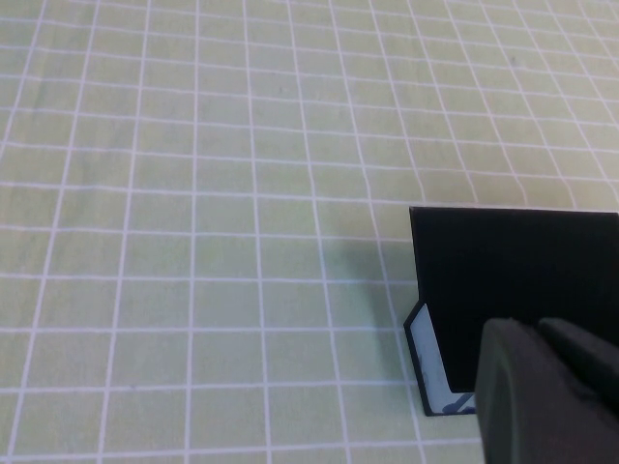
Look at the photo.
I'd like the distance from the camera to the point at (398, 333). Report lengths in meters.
The depth is 0.412 m.
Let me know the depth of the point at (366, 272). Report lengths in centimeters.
Depth: 44.0 cm.
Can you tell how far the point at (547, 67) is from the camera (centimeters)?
It's roughly 64.7 cm from the lens.
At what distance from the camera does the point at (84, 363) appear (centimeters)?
Somewhere near 36.3 cm.
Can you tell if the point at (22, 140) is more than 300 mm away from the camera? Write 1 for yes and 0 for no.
1
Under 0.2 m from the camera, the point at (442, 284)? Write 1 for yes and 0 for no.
0
